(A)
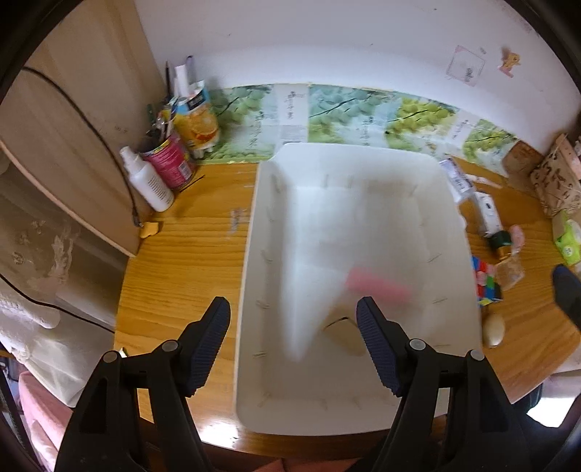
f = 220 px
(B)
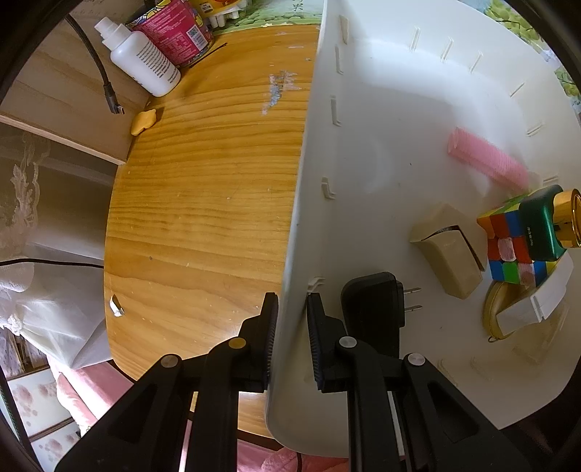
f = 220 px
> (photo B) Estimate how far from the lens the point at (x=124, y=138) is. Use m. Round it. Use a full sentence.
The distance between the camera and the point at (x=124, y=138) comes out to 0.18 m.
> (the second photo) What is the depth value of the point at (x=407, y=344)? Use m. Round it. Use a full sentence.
The point at (x=407, y=344) has a depth from the camera of 0.14 m.
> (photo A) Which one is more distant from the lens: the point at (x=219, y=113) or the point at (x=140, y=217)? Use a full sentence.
Seen from the camera, of the point at (x=219, y=113) and the point at (x=140, y=217) the further one is the point at (x=219, y=113).
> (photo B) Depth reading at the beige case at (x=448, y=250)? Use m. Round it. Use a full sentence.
Along the camera's viewing axis, the beige case at (x=448, y=250) is 0.11 m out.
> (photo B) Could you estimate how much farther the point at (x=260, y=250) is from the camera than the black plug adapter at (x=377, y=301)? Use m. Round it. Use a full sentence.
The distance from the camera to the point at (x=260, y=250) minus the distance to the black plug adapter at (x=377, y=301) comes out to 0.04 m.
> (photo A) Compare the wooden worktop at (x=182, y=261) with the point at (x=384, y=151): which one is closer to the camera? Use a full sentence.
In the comparison between the wooden worktop at (x=182, y=261) and the point at (x=384, y=151), the closer to the camera is the point at (x=384, y=151).
